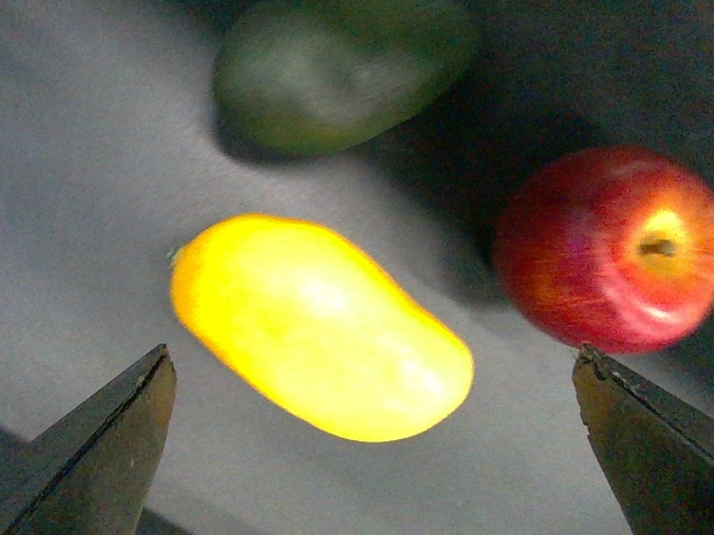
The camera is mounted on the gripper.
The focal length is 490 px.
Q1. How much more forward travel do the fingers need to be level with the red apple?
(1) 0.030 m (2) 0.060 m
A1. 2

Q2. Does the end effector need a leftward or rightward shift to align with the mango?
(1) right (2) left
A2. 2

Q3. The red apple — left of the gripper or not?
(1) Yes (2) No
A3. 2

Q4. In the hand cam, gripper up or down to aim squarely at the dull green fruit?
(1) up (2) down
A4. 1

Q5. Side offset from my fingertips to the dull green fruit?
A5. 0.003 m left.

